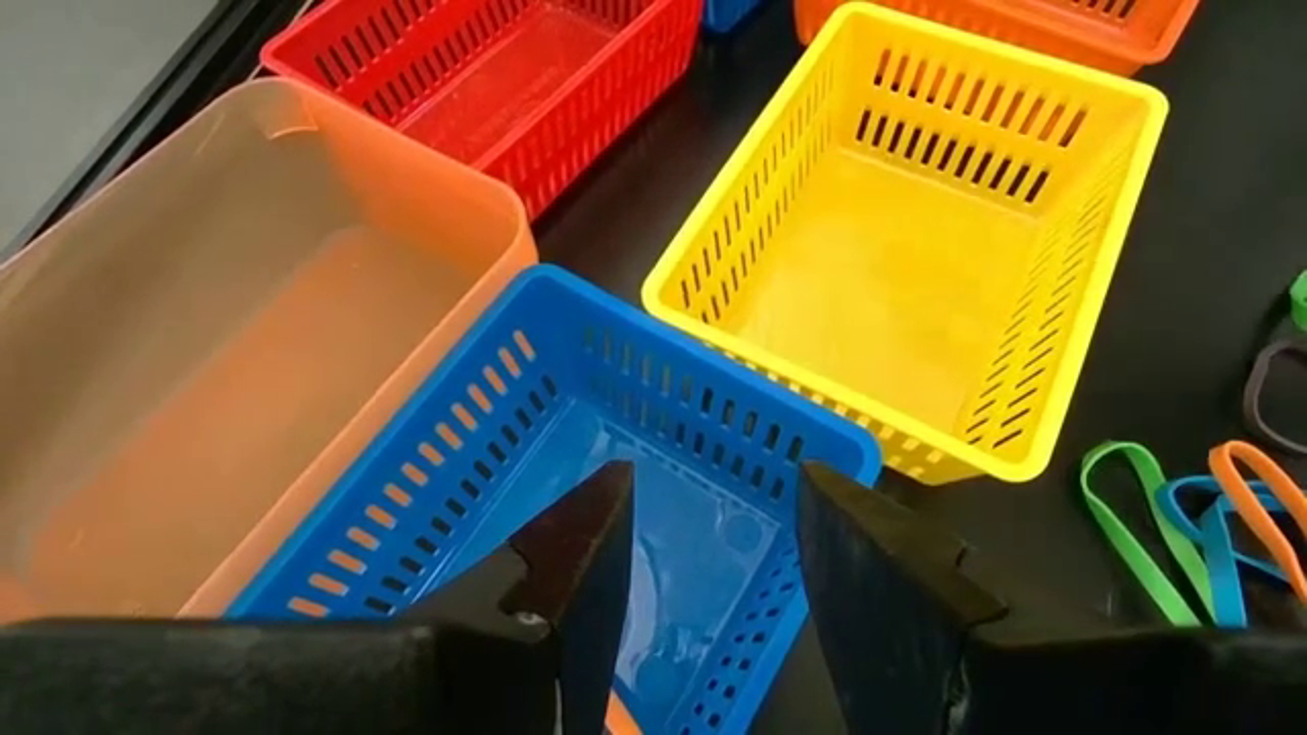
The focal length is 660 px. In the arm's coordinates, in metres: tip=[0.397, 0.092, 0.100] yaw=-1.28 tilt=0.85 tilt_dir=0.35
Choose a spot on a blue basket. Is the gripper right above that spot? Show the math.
Blue basket: pixel (574, 386)
Going straight down, the gripper lands at: (717, 600)
Offset right in the image ≈ -0.046 m
Offset up in the image ≈ 0.069 m
Image right, in the arm's axes = (cos(yaw), sin(yaw)) = (cos(-1.28), sin(-1.28)) = (0.287, -0.958)
Image up, in the arm's axes = (-sin(yaw), cos(yaw)) = (0.958, 0.287)
Move = offset right × image right + offset up × image up = -0.046 × (0.287, -0.958) + 0.069 × (0.958, 0.287) = (0.053, 0.064) m
New position = tip + move = (0.397, 0.092) + (0.053, 0.064) = (0.450, 0.156) m
Distance to move = √(0.053² + 0.064²) = 0.083 m
Lined up (within 0.02 m)? 0.083 ≥ 0.02, so no
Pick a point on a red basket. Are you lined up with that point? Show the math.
Red basket: pixel (511, 80)
Going straight down, the gripper lands at: (717, 600)
Offset right in the image ≈ -0.087 m
Offset up in the image ≈ 0.233 m
Image right, in the arm's axes = (cos(yaw), sin(yaw)) = (cos(-1.28), sin(-1.28)) = (0.287, -0.958)
Image up, in the arm's axes = (-sin(yaw), cos(yaw)) = (0.958, 0.287)
Move = offset right × image right + offset up × image up = -0.087 × (0.287, -0.958) + 0.233 × (0.958, 0.287) = (0.198, 0.150) m
New position = tip + move = (0.397, 0.092) + (0.198, 0.150) = (0.595, 0.242) m
Distance to move = √(0.198² + 0.150²) = 0.248 m
Lined up (within 0.02 m)? 0.248 ≥ 0.02, so no
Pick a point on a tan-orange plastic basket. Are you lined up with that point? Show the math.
Tan-orange plastic basket: pixel (237, 305)
Going straight down, the gripper lands at: (717, 600)
Offset right in the image ≈ -0.180 m
Offset up in the image ≈ 0.108 m
Image right, in the arm's axes = (cos(yaw), sin(yaw)) = (cos(-1.28), sin(-1.28)) = (0.287, -0.958)
Image up, in the arm's axes = (-sin(yaw), cos(yaw)) = (0.958, 0.287)
Move = offset right × image right + offset up × image up = -0.180 × (0.287, -0.958) + 0.108 × (0.958, 0.287) = (0.052, 0.203) m
New position = tip + move = (0.397, 0.092) + (0.052, 0.203) = (0.449, 0.295) m
Distance to move = √(0.052² + 0.203²) = 0.210 m
Lined up (within 0.02 m)? 0.210 ≥ 0.02, so no
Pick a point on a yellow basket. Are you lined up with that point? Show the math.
Yellow basket: pixel (887, 264)
Going straight down, the gripper lands at: (717, 600)
Offset right in the image ≈ 0.070 m
Offset up in the image ≈ 0.121 m
Image right, in the arm's axes = (cos(yaw), sin(yaw)) = (cos(-1.28), sin(-1.28)) = (0.287, -0.958)
Image up, in the arm's axes = (-sin(yaw), cos(yaw)) = (0.958, 0.287)
Move = offset right × image right + offset up × image up = 0.070 × (0.287, -0.958) + 0.121 × (0.958, 0.287) = (0.136, -0.032) m
New position = tip + move = (0.397, 0.092) + (0.136, -0.032) = (0.533, 0.060) m
Distance to move = √(0.136² + (-0.032)²) = 0.140 m
Lined up (within 0.02 m)? 0.140 ≥ 0.02, so no
